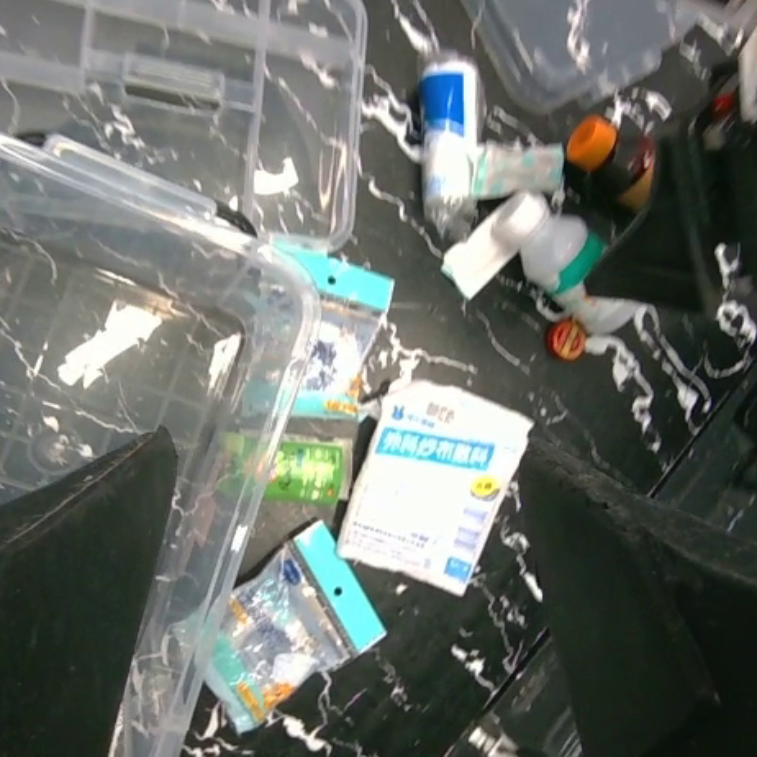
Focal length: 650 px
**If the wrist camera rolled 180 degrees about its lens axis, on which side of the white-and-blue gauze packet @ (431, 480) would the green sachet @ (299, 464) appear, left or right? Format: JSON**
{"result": "right"}

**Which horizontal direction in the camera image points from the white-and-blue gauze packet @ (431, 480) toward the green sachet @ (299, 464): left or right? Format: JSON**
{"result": "left"}

